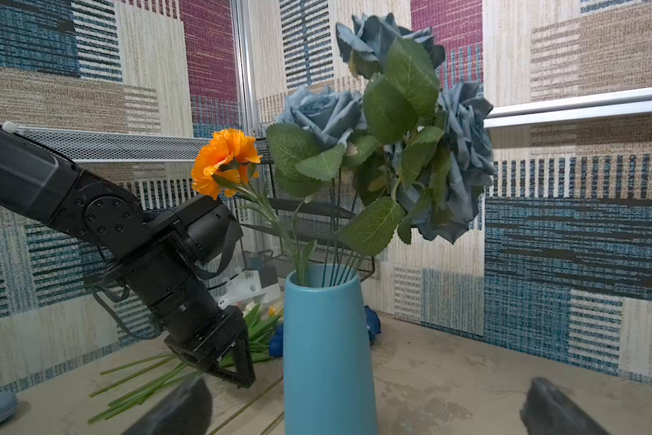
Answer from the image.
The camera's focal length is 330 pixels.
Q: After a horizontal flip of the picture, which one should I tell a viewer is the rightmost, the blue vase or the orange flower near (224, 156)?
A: the orange flower
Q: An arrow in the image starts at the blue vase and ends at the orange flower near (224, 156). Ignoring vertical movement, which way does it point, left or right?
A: left
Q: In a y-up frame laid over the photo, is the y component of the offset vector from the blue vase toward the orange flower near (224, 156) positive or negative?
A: positive
